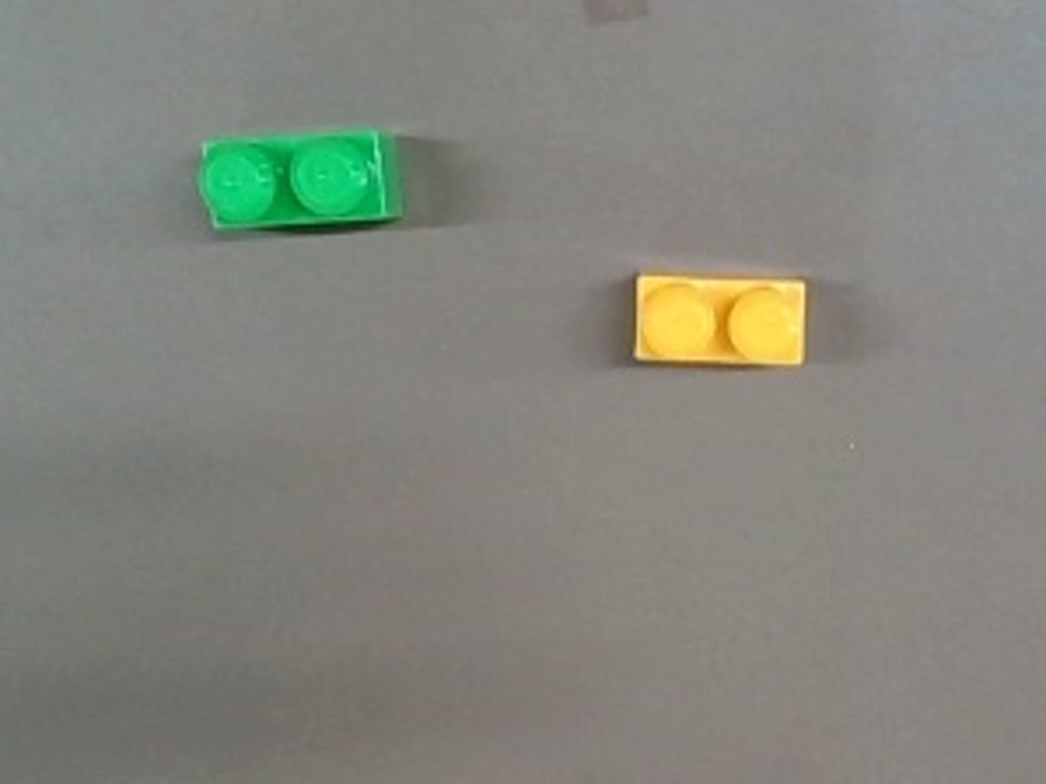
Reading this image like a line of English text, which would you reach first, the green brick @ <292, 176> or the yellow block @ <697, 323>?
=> The green brick.
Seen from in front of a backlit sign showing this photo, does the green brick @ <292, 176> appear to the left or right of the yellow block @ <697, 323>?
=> Left.
